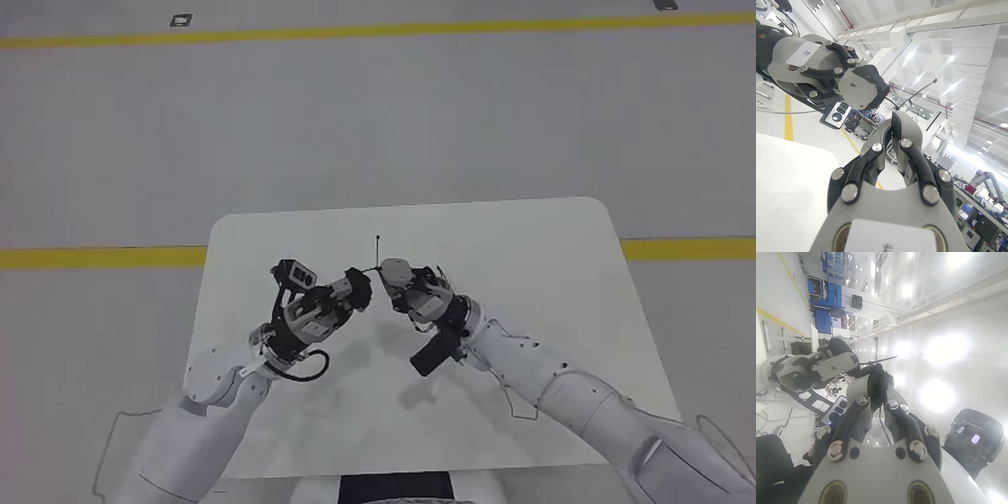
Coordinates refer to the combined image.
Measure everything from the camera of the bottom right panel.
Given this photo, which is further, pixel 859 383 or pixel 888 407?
pixel 859 383

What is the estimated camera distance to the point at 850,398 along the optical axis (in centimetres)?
12.0

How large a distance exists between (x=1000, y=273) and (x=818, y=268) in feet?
17.531

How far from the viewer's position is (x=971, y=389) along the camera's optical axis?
10.175 ft

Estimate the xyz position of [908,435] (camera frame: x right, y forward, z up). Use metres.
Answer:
(0.017, 0.068, -0.036)

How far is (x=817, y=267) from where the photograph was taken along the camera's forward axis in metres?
3.687

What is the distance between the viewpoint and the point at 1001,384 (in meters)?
2.632

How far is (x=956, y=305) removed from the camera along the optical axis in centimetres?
339.6

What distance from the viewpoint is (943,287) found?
3.488 metres

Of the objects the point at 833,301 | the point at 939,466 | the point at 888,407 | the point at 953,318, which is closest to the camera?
the point at 939,466

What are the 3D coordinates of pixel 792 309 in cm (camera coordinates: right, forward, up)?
(-235.3, 273.2, 181.3)

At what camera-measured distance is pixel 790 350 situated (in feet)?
8.224

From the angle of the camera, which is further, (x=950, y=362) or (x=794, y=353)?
(x=950, y=362)

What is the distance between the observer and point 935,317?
3946mm

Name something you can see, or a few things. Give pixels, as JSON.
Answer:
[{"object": "zip tie", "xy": [888, 358]}]

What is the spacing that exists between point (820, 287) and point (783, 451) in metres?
5.639

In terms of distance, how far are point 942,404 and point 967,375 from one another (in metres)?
1.226

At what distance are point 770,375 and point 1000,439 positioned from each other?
2.246 feet
